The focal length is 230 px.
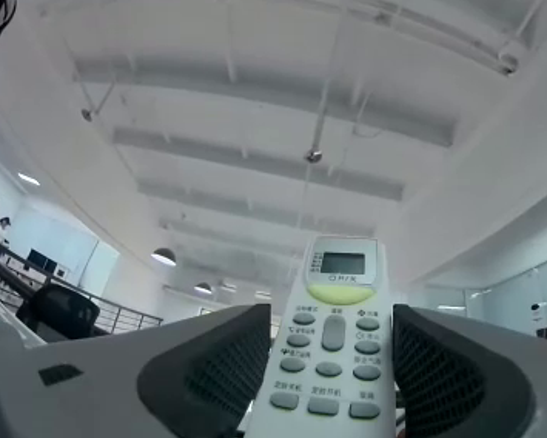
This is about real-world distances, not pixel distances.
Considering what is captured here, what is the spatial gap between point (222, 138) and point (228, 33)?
5.641 ft

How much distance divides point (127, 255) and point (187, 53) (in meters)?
5.457

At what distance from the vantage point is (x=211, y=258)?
288.93 inches

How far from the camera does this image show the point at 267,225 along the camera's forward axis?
5.415 meters

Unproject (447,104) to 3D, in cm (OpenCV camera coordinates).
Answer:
(192.0, -129.3, 195.4)

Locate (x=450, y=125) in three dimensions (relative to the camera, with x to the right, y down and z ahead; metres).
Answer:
(2.130, -1.130, 2.172)

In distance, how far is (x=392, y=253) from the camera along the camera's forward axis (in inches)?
147.04

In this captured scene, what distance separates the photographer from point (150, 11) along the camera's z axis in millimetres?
1939

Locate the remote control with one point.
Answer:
(332,361)

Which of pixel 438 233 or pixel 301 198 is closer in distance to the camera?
pixel 438 233

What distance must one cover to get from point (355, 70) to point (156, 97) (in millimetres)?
2845

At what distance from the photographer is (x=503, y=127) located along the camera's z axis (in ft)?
4.614

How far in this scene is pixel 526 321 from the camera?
83.40 inches

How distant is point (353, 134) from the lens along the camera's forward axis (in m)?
2.838

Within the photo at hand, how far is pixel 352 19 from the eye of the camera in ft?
5.014

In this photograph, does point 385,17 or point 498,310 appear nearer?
point 385,17

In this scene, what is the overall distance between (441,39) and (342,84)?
1136mm

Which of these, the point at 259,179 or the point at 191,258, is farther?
the point at 191,258
